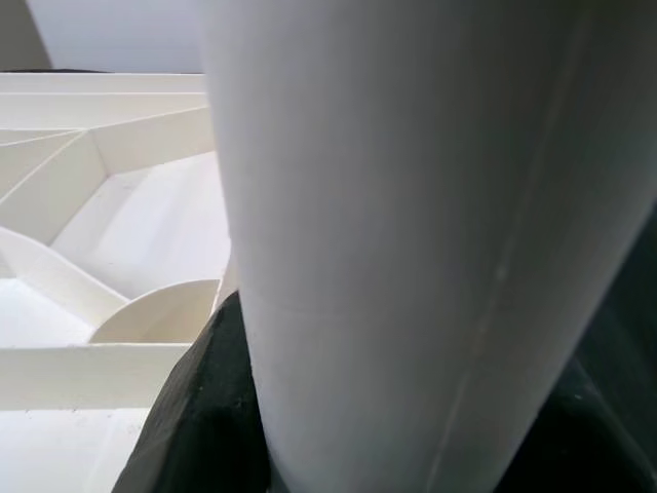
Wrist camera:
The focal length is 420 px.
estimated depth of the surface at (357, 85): 42 mm.
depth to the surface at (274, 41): 42 mm.
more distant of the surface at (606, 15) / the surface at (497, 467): The surface at (497, 467).
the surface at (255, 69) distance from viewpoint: 45 mm.
